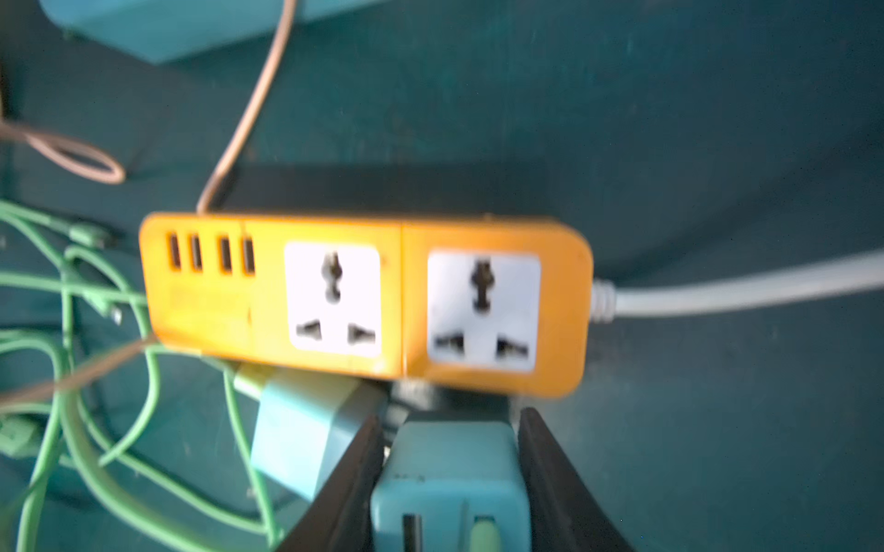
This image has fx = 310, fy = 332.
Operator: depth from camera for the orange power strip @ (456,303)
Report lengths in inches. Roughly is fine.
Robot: 4 in.
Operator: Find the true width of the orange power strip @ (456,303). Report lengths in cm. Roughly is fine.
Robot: 5 cm.
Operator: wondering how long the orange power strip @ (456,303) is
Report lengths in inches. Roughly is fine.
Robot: 6 in.
